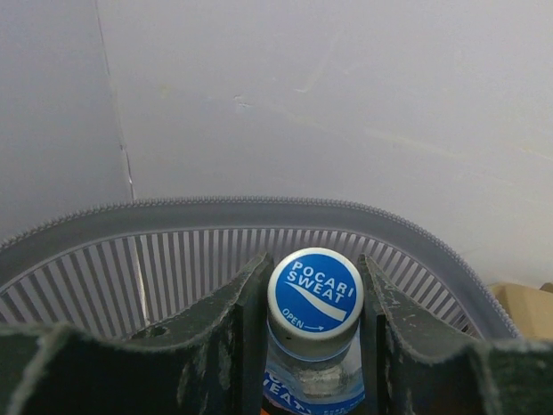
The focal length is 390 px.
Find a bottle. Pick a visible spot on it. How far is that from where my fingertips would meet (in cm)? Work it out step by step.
Where the fingertips would meet: at (318, 261), depth ≈ 14.9 cm
Bottle: at (314, 291), depth ≈ 11.4 cm
Ahead = object depth - fingertip depth = 11.4 - 14.9 = -3.5 cm
Right of the fingertips ≈ 0.0 cm
Down from the fingertips ≈ 0.5 cm
Straight-line distance = √(ahead² + right² + down²) = √((-3.5)² + 0.0² + 0.5²) = 3.5 cm
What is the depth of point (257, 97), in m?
0.28
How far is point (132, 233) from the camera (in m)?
0.20
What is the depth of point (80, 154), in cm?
26.6
